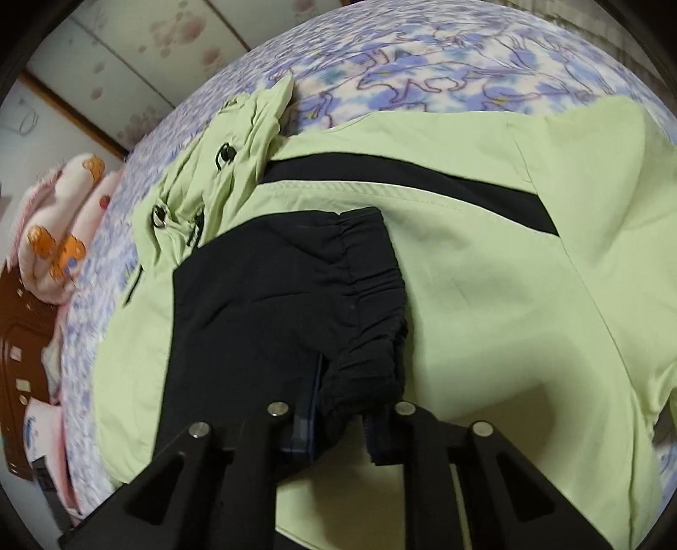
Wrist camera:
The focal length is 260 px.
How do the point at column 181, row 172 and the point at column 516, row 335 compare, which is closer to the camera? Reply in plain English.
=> Of the point at column 181, row 172 and the point at column 516, row 335, nearest the camera position is the point at column 516, row 335.
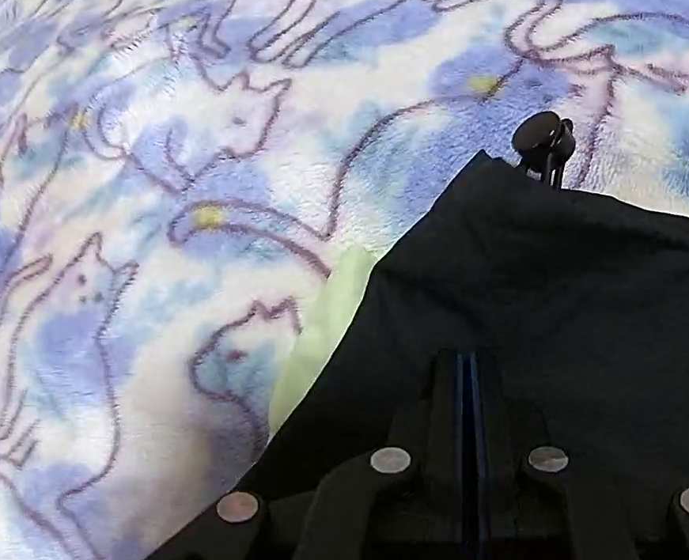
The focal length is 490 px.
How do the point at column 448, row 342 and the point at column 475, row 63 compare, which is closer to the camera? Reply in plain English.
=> Of the point at column 448, row 342 and the point at column 475, row 63, nearest the camera position is the point at column 448, row 342.
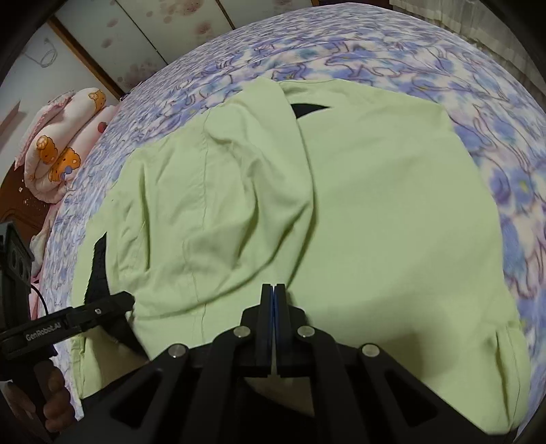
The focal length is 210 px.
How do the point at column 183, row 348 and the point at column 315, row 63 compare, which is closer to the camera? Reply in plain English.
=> Of the point at column 183, row 348 and the point at column 315, row 63, nearest the camera position is the point at column 183, row 348.
